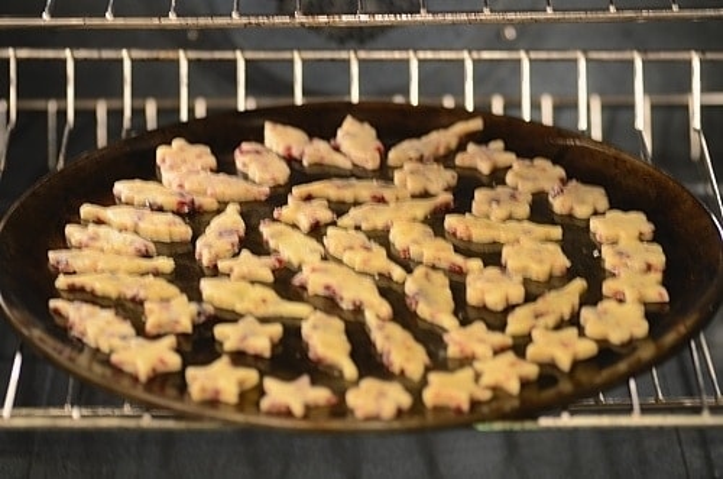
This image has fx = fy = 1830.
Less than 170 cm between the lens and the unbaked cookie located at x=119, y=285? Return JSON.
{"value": true}
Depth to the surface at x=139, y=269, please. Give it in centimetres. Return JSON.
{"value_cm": 88.6}
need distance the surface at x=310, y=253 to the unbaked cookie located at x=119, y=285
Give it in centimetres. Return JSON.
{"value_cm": 9.6}
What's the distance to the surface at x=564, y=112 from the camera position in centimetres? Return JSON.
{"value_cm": 114.0}
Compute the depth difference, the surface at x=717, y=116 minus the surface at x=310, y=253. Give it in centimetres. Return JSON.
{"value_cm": 23.8}
